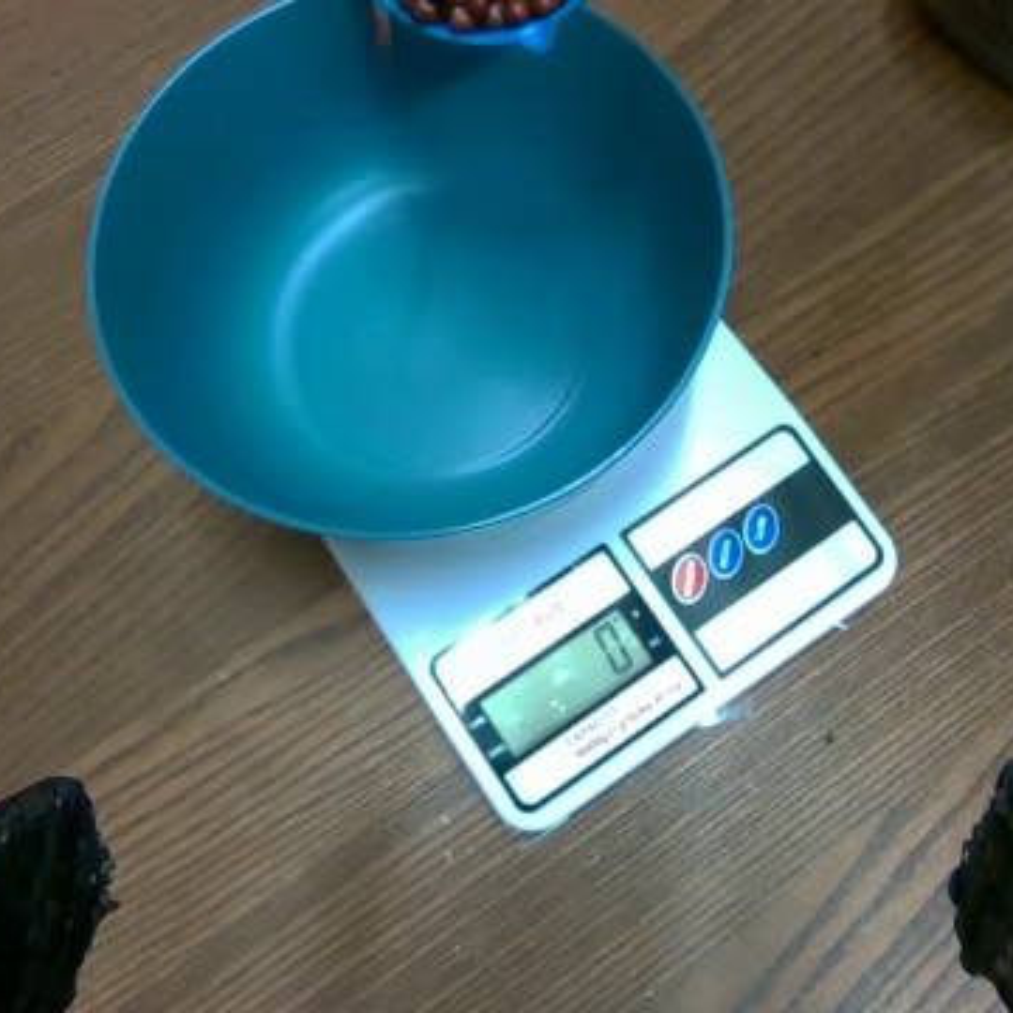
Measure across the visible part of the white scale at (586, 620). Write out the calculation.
Actual span ≈ 15.2 cm
Opposite edges: (424, 695), (817, 442)
Apparent span = √((817 - 424)² + (695 - 442)²) = 467 px
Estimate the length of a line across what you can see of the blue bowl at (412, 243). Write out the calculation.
Actual span ≈ 16.6 cm
Opposite edges: (91, 268), (727, 268)
Apparent span = 727 - 91 = 636 px
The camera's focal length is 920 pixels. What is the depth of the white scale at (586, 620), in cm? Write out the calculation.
Distance from the camera = focal length · actual span / apparent span = 920 · 15.2 / 467 = 29.9 cm
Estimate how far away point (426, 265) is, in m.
0.306
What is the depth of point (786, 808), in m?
0.289
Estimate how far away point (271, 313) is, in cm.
29.7
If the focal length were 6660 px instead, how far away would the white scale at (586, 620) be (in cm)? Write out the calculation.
Distance from the camera = focal length · actual span / apparent span = 6660 · 15.2 / 467 = 216.8 cm
